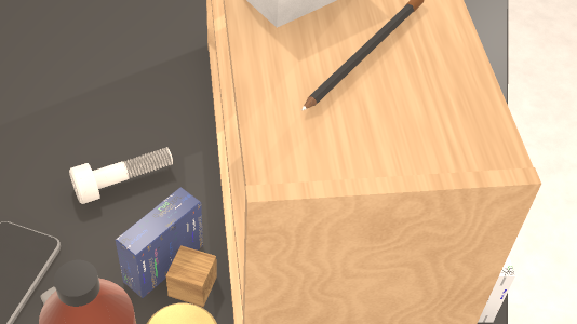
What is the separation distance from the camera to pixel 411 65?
1.749ft

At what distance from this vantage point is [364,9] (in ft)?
1.866

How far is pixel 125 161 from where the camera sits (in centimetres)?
81.6

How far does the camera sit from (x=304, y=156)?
477 mm

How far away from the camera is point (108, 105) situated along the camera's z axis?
0.906m

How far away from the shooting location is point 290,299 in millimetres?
536

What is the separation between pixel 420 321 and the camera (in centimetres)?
57.9
